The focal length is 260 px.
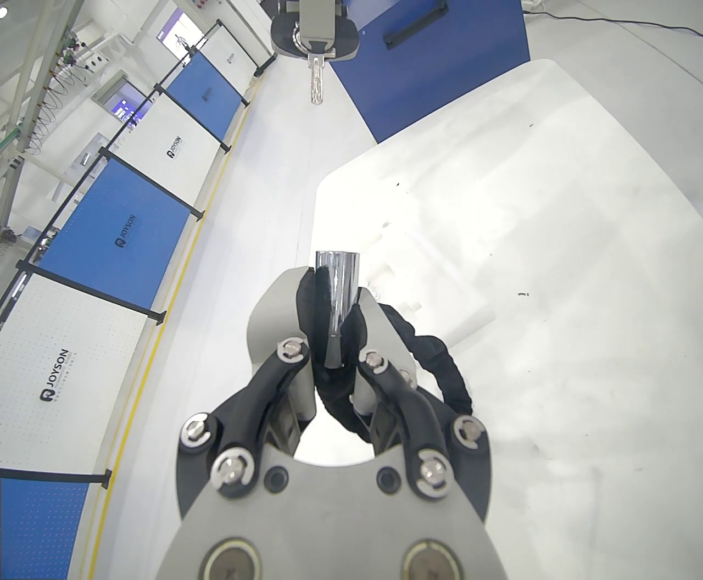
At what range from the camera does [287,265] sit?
1.791 metres

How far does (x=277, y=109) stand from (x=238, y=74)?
2188mm

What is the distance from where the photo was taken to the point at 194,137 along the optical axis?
3647 millimetres

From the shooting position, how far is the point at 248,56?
16.094 ft

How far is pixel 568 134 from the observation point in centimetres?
39.2

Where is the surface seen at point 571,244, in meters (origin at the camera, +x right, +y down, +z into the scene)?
(0.308, -0.066, 0.328)

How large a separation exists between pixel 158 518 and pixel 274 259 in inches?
69.33

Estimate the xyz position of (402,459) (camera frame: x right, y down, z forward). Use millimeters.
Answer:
(16, 40, 63)

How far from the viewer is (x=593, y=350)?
269 mm

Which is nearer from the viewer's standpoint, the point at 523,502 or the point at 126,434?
the point at 523,502

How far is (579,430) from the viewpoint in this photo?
24.7cm

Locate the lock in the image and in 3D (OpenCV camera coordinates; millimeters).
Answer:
(337, 307), at (1, 5, 108)

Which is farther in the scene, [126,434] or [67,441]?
[126,434]

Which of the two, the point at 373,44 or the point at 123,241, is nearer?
the point at 373,44

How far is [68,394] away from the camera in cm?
185.4

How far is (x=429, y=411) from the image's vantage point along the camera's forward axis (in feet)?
0.238

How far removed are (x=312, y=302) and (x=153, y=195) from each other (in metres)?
3.693

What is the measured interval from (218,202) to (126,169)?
0.985 metres

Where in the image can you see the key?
[317, 83]
